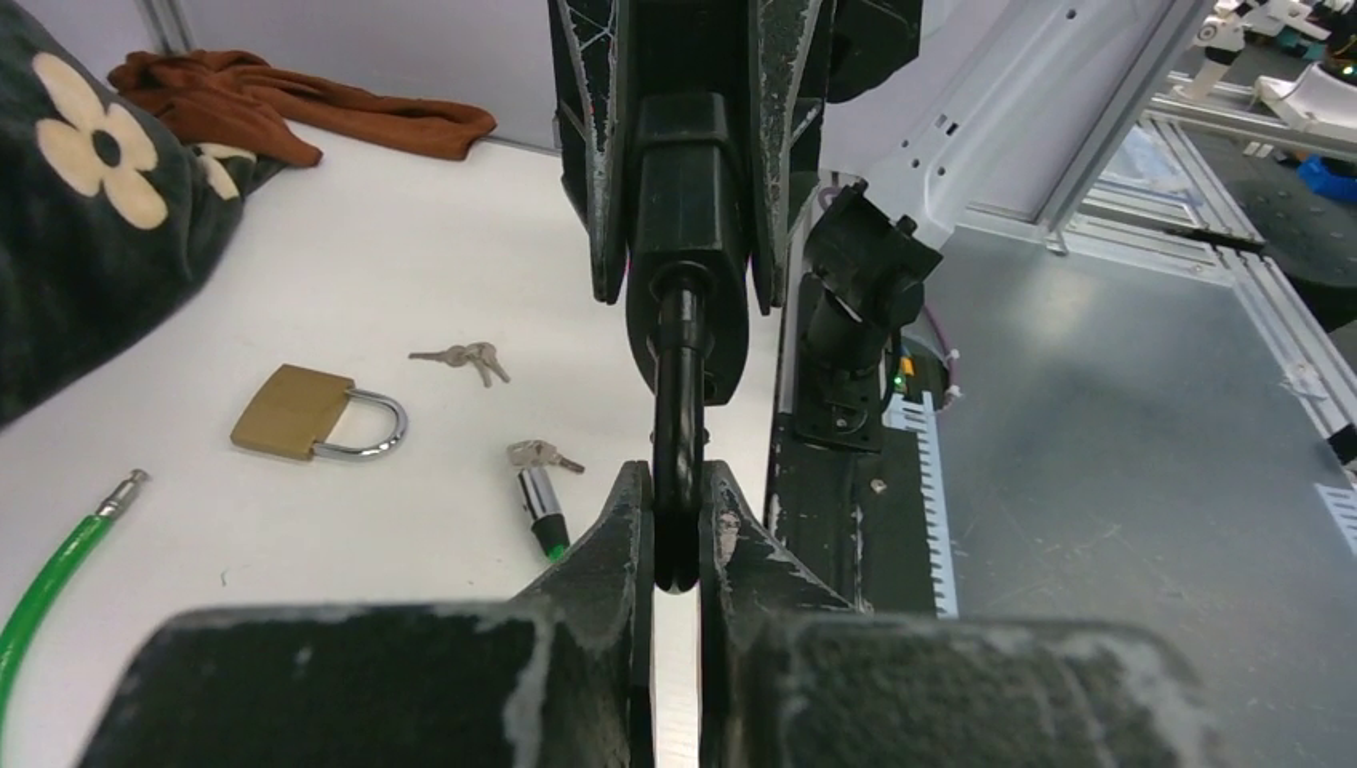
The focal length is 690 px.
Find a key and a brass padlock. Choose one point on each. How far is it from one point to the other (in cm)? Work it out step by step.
Key: at (535, 452), depth ≈ 46.6 cm
Brass padlock: at (290, 416), depth ≈ 45.2 cm
Difference across the image ≈ 16.1 cm
Depth difference = 46.6 - 45.2 = 1.4 cm
Straight-line distance = sqrt(difference across the image^2 + depth difference^2) = sqrt(16.1^2 + 1.4^2) = 16.2 cm
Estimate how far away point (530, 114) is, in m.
0.780
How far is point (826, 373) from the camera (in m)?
0.562
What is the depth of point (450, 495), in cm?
44.8
